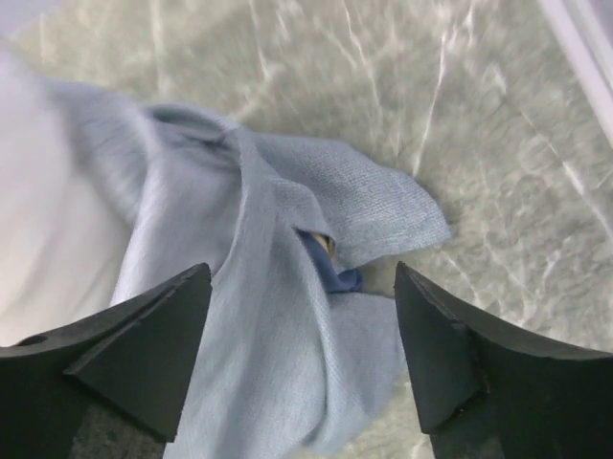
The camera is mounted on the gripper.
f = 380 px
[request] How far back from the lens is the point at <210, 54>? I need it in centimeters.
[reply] about 39.8 centimeters
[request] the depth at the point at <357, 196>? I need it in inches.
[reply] about 12.4 inches
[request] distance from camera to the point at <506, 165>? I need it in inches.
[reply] about 13.2 inches
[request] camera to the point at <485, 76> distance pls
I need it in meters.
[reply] about 0.341 meters
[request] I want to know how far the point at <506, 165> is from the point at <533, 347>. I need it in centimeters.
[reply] about 30.6 centimeters
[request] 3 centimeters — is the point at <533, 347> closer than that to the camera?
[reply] no
